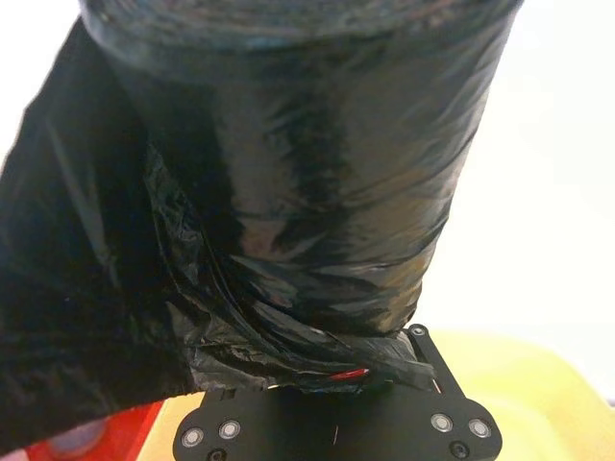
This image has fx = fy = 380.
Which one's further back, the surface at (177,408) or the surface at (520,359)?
That's the surface at (520,359).
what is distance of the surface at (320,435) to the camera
It's roughly 3.9 inches from the lens.
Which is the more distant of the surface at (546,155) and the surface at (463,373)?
That would be the surface at (463,373).
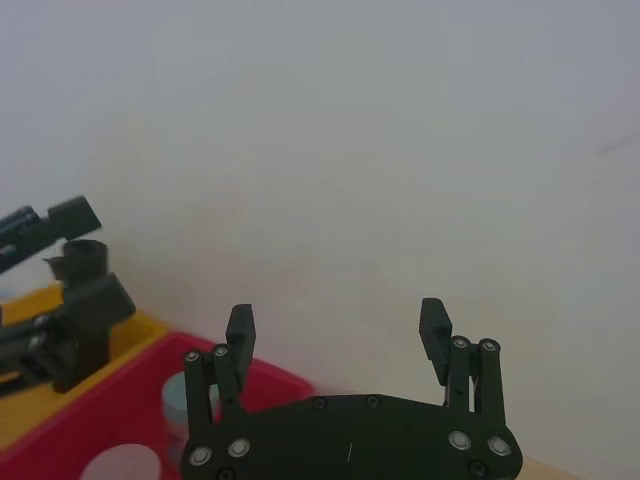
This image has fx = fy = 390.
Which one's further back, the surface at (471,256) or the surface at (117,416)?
That's the surface at (117,416).
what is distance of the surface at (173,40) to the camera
It's roughly 14.0 inches from the lens.
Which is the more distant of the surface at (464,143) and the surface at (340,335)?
That would be the surface at (340,335).
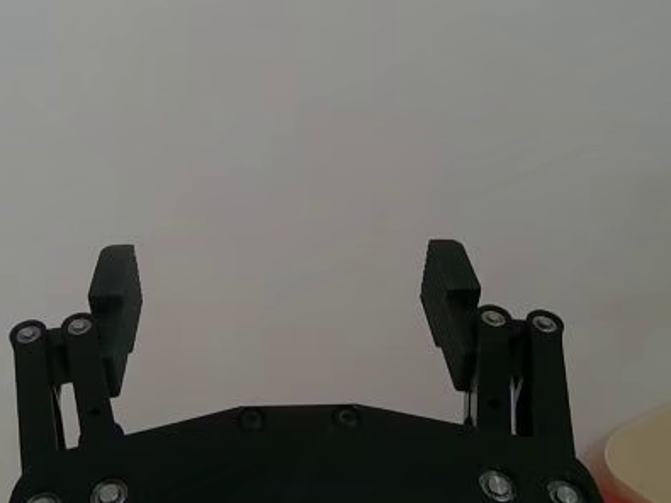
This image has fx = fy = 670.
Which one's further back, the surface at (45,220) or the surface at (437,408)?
That's the surface at (437,408).
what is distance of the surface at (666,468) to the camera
It's roughly 19.0 inches from the lens.
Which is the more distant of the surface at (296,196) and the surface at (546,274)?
That would be the surface at (546,274).
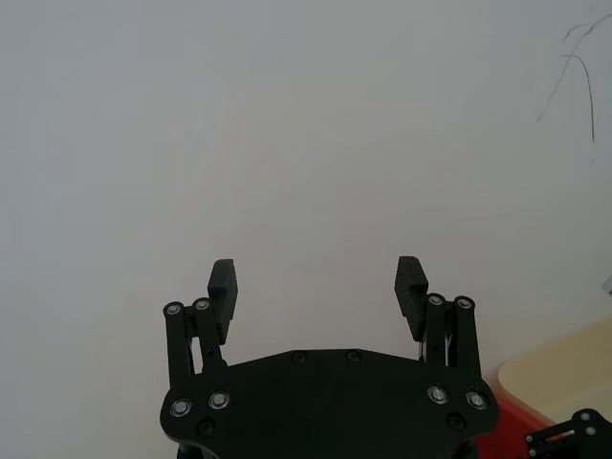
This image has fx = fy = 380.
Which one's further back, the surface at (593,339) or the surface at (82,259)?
That's the surface at (593,339).
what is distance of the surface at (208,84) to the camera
It's roughly 13.6 inches from the lens.
